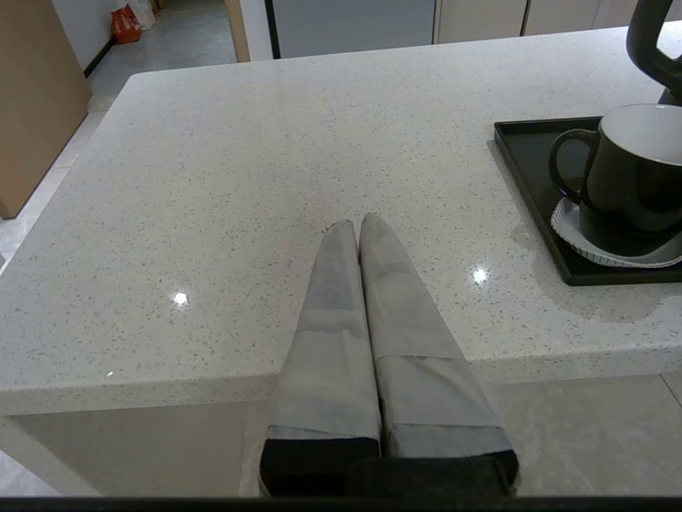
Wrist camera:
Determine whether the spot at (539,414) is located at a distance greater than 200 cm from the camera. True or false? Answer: false
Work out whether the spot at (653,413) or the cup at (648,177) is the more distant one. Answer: the spot at (653,413)
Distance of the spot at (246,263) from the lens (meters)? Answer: 0.428 m
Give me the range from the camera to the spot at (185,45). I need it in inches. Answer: 142.2 in
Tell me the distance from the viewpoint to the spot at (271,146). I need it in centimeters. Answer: 58.0 cm
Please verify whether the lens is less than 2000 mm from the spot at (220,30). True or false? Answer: false
